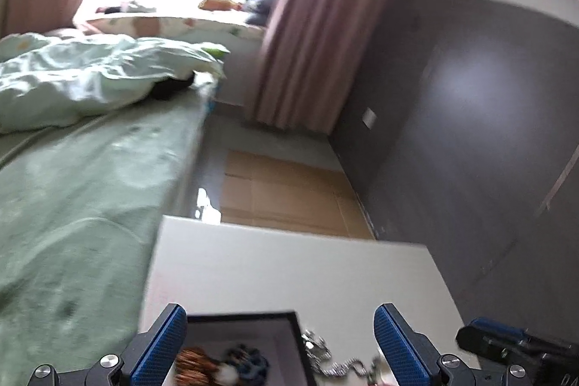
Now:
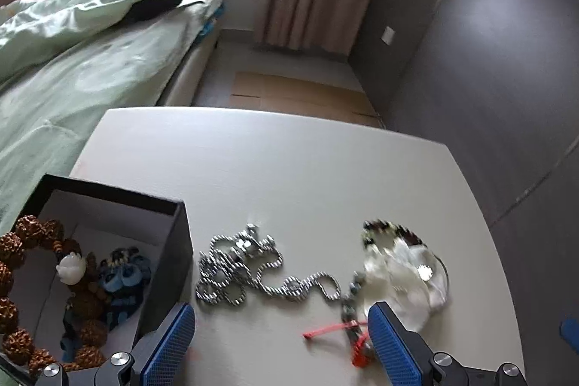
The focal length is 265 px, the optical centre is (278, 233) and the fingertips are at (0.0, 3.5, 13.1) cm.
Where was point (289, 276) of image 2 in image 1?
[335, 363]
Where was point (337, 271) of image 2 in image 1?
[362, 356]
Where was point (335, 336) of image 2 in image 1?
out of view
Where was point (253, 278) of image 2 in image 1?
[316, 366]
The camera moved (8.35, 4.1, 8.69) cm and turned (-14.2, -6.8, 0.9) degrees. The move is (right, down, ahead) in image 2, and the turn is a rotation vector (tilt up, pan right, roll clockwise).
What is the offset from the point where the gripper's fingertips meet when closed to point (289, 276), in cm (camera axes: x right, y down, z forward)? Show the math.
In image 1: (335, 363)
Lens distortion: too large to triangulate
Estimated depth ≈ 17.4 cm
Right of the camera = (x - centre x) * depth / focal length = (289 - 278) * 17.4 / 265 = 0.7 cm
Down from the camera = (y - centre y) * depth / focal length = (276 - 233) * 17.4 / 265 = 2.8 cm
Offset = (right, down, depth) - fingertips = (0.7, 2.8, 17.4) - (0.0, 3.5, 13.1) = (0.7, -0.7, 4.3) cm
Would closing now pinch that exact spot? no
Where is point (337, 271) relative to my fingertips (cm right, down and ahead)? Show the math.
In image 1: (362, 356)
Lens distortion: too large to triangulate
Estimated depth ≈ 18.2 cm
Right of the camera ≈ 4.2 cm
Down from the camera ≈ 2.7 cm
Offset = (right, down, depth) - fingertips = (4.2, 2.7, 18.2) - (0.0, 3.5, 13.1) = (4.2, -0.8, 5.1) cm
Would closing now pinch that exact spot? no
